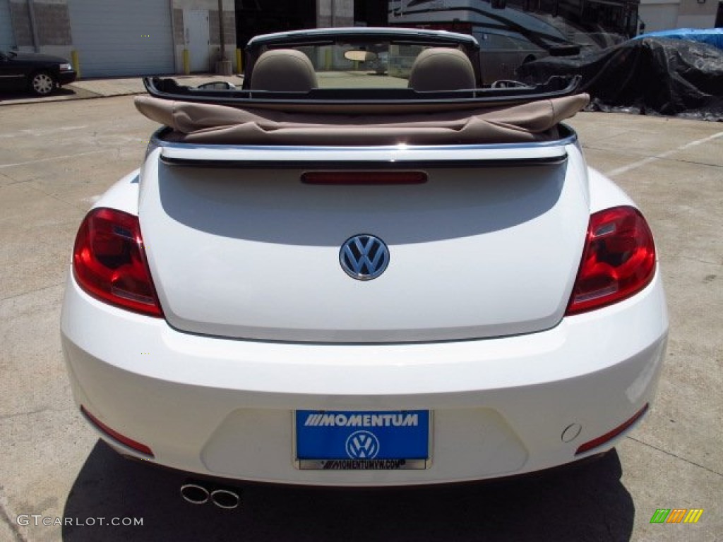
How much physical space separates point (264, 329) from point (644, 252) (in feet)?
3.63

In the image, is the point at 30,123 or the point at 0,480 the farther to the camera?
the point at 30,123

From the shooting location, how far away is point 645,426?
8.28ft

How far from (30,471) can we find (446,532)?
1474 millimetres

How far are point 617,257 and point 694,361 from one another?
160 centimetres

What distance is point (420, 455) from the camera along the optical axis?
1.57 m

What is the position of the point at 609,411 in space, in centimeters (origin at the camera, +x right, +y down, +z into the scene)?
(65, 37, 165)

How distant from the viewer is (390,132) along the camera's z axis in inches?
66.2

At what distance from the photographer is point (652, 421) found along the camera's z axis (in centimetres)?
255

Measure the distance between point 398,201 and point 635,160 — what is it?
24.4 ft

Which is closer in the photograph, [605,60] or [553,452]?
[553,452]

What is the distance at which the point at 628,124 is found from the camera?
11.6 metres

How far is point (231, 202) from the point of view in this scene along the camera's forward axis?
1649 mm

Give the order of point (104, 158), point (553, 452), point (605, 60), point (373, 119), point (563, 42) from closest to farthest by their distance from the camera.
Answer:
point (553, 452) < point (373, 119) < point (104, 158) < point (605, 60) < point (563, 42)

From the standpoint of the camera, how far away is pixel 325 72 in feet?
10.8

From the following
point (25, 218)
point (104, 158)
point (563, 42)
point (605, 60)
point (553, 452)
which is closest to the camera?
point (553, 452)

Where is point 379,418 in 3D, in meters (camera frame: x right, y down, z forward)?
(0.04, 0.36, 1.53)

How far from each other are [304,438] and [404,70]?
2.43 meters

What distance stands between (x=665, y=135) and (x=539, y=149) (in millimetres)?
9983

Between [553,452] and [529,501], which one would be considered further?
[529,501]

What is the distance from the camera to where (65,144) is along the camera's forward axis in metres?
9.25

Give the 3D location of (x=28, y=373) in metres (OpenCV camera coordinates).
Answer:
(-1.53, 0.47, 2.89)

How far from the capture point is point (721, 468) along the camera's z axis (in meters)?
2.26
